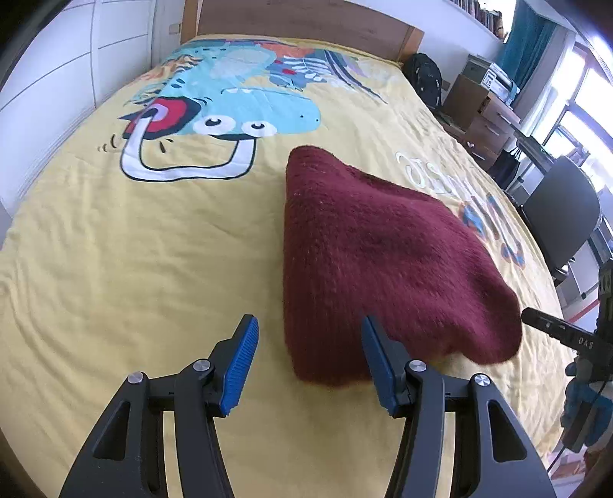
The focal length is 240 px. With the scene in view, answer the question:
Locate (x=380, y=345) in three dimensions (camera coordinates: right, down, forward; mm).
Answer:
(29, 36, 88)

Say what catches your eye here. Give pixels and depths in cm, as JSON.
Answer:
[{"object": "folded dark red knit", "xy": [367, 261], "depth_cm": 17.1}]

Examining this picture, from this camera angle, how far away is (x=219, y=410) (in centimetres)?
5.8

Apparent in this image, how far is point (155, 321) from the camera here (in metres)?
0.177

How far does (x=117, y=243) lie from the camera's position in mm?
205

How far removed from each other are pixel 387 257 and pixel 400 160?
13.69 inches

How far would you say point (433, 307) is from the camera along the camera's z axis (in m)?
0.146

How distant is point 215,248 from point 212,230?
0.024 meters

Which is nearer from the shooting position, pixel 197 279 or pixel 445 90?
pixel 197 279

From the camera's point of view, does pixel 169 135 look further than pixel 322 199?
Yes

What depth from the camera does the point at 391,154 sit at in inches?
17.07

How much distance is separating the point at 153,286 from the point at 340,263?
0.582 feet

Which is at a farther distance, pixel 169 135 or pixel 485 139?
pixel 485 139

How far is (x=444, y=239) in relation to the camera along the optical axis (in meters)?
0.204

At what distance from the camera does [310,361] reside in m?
0.149

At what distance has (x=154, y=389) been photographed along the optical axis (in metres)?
0.060

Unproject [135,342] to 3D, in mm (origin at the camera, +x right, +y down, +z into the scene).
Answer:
(-157, 77, 161)

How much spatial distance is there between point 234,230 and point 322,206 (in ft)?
0.346
